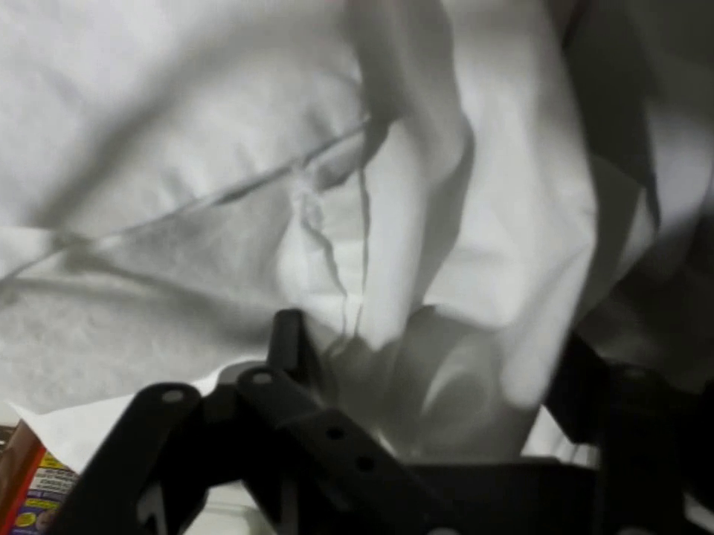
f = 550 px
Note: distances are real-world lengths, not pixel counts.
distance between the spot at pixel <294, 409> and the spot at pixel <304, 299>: 5.3 centimeters
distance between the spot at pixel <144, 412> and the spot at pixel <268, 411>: 2.4 centimeters
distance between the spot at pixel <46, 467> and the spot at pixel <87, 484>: 22.8 centimeters
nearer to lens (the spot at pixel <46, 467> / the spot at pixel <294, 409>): The spot at pixel <294, 409>
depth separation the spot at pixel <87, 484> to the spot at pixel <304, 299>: 6.9 centimeters
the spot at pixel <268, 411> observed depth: 10.1 centimeters
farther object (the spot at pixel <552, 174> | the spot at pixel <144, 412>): The spot at pixel <552, 174>
